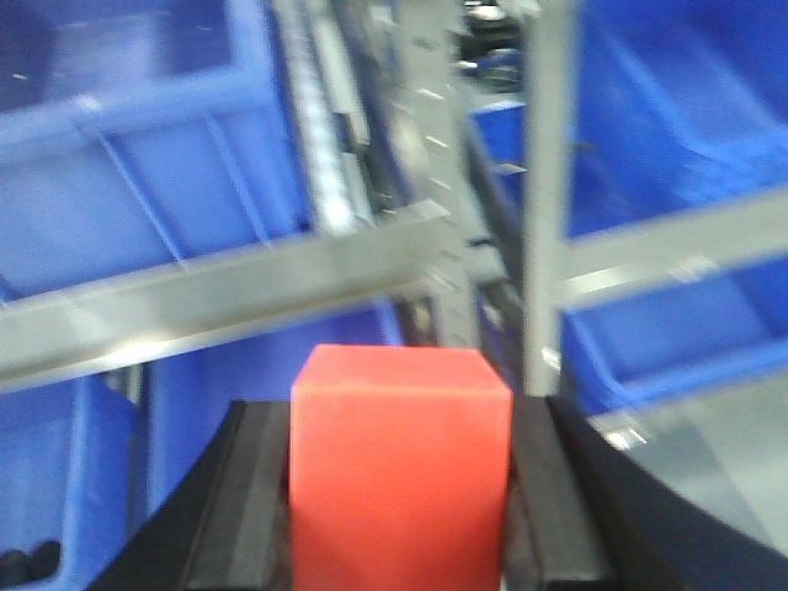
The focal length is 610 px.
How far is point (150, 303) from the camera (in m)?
0.509
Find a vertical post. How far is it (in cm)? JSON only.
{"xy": [548, 129], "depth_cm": 55.9}
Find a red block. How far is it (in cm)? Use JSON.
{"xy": [403, 430], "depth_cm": 9.3}
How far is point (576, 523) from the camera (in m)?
0.080
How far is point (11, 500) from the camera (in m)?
0.895
